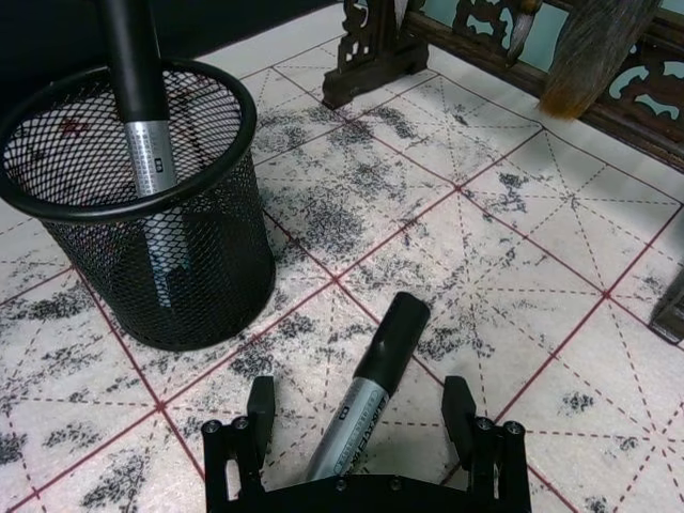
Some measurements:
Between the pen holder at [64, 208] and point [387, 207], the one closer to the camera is the pen holder at [64, 208].
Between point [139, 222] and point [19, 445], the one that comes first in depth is point [139, 222].
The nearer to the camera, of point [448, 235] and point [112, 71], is point [112, 71].
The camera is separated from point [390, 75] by 13 inches.
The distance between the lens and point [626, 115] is 8 inches.
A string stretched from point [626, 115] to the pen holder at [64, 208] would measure 10 inches.
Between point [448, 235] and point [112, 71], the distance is 7 inches.
